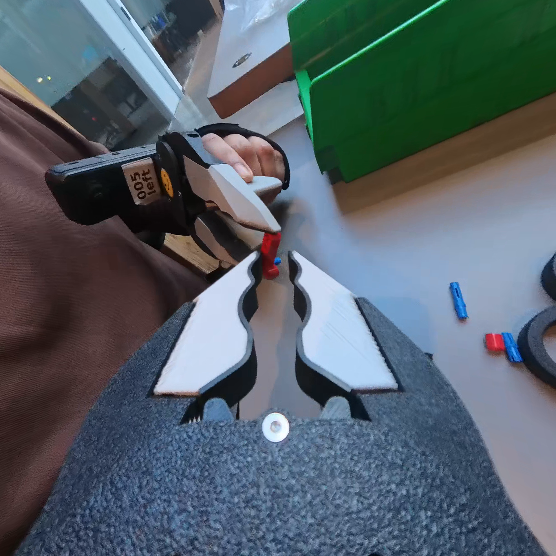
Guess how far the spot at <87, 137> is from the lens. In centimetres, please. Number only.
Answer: 328.0
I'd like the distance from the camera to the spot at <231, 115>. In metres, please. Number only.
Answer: 0.380
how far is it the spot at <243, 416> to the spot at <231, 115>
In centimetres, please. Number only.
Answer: 42.4
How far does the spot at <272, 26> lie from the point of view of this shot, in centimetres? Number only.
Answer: 37.3
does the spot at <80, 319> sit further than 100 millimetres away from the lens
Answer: yes
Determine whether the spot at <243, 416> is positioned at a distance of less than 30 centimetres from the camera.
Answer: yes
